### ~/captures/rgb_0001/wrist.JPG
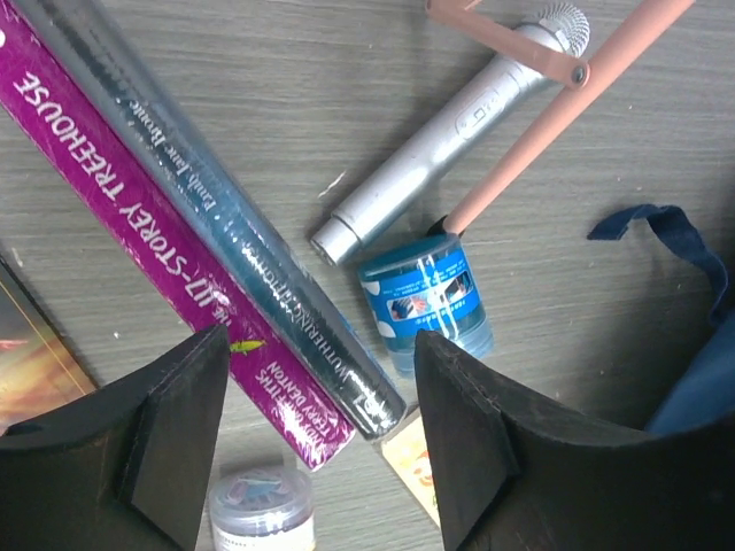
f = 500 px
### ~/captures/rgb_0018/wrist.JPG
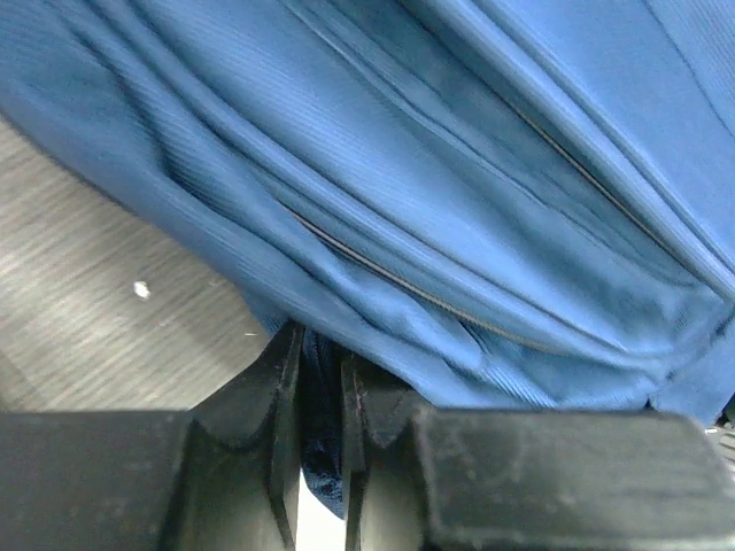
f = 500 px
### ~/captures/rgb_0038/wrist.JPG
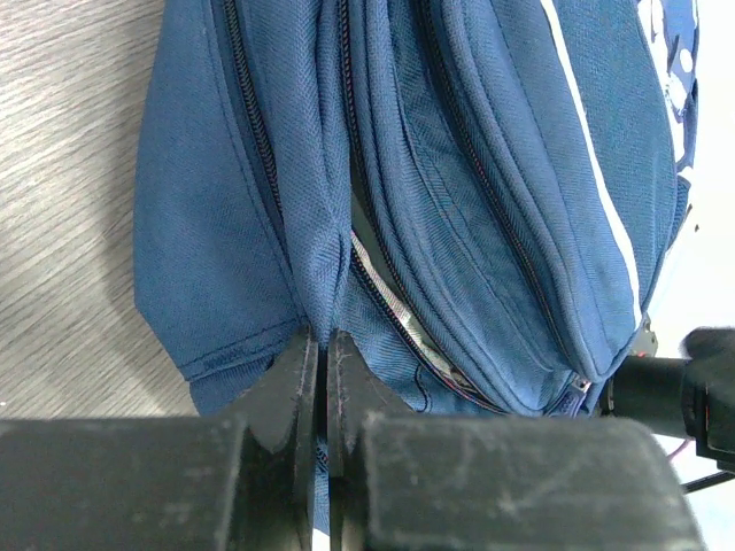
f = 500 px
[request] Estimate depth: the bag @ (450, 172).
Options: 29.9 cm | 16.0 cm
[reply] 16.0 cm
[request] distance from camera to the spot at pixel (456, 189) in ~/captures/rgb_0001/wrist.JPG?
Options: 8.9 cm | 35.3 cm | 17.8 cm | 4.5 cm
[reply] 35.3 cm
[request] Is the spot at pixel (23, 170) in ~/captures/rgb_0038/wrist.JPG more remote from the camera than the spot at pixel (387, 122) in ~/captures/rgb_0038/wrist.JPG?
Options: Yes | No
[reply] Yes
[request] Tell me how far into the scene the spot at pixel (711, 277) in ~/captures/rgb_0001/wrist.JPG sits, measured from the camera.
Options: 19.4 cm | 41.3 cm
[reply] 41.3 cm
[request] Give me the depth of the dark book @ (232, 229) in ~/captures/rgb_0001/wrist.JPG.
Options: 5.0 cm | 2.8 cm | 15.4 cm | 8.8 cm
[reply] 15.4 cm
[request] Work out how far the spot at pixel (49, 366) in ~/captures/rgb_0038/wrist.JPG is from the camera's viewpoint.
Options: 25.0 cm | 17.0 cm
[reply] 17.0 cm
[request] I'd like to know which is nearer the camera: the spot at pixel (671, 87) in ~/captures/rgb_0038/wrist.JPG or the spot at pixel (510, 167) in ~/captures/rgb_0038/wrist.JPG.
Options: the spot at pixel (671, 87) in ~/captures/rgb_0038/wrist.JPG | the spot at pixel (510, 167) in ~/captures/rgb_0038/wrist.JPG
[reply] the spot at pixel (510, 167) in ~/captures/rgb_0038/wrist.JPG
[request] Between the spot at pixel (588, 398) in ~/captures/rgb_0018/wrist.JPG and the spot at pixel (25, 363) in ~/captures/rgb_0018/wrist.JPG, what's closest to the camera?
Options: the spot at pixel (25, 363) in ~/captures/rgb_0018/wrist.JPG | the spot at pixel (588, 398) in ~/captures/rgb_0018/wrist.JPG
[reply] the spot at pixel (25, 363) in ~/captures/rgb_0018/wrist.JPG
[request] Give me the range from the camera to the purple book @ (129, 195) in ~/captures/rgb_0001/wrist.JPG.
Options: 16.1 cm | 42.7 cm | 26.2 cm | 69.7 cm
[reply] 16.1 cm
